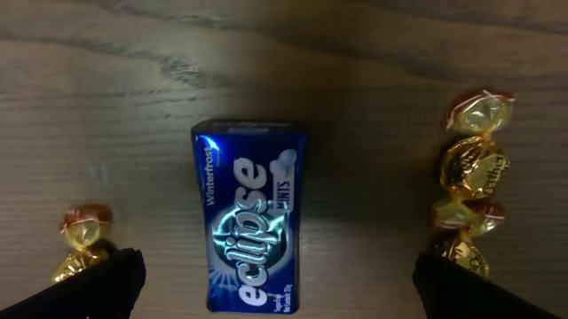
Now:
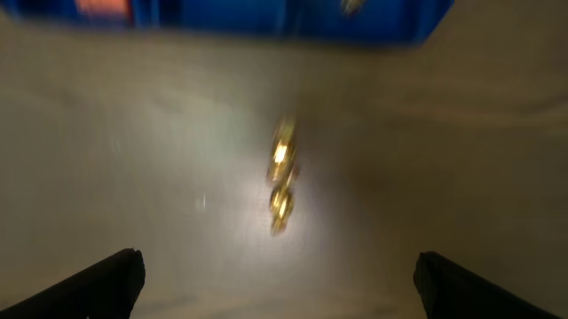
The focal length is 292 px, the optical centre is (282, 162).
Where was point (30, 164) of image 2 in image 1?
out of view
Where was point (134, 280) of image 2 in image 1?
on the gripper
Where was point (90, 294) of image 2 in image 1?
on the gripper
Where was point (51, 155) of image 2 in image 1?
out of view
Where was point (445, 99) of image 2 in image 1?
out of view
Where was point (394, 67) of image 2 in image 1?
out of view
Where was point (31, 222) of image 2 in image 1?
out of view
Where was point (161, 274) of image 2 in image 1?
out of view
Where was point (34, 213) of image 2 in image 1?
out of view
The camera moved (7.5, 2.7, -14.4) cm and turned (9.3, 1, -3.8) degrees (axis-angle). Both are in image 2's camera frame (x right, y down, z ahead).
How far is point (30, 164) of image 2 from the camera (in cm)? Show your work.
Same point in image 1: out of view, so can't triangulate
Depth by eye ≈ 26.4 cm
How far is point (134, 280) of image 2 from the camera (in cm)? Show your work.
Same point in image 1: it moves with the camera, so can't triangulate
Depth by eye ≈ 9.1 cm
